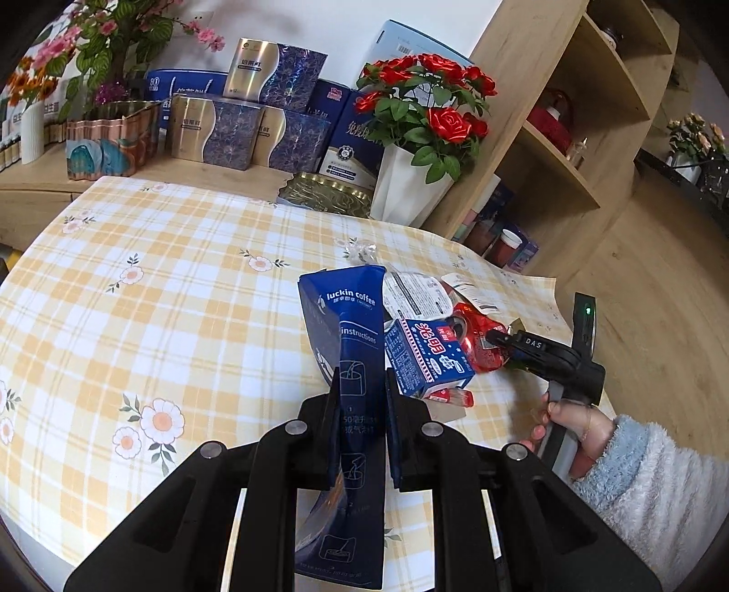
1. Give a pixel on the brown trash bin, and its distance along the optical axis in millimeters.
brown trash bin not found
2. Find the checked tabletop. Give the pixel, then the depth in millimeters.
(137, 237), 276 mm
